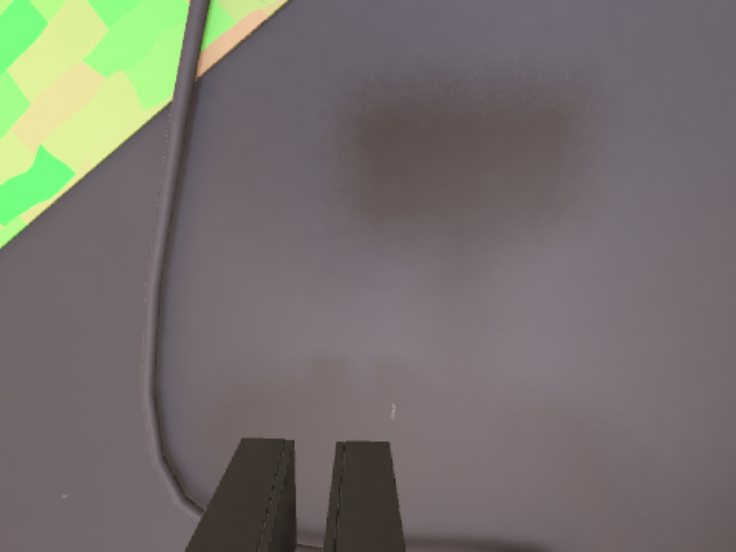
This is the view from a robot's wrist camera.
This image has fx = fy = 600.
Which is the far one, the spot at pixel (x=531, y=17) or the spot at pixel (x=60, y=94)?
That's the spot at pixel (x=60, y=94).

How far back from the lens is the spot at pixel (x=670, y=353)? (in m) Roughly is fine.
Depth: 0.15 m.

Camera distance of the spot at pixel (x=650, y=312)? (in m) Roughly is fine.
0.15 m from the camera.

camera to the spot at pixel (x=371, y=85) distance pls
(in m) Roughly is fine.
Looks like 0.13 m.

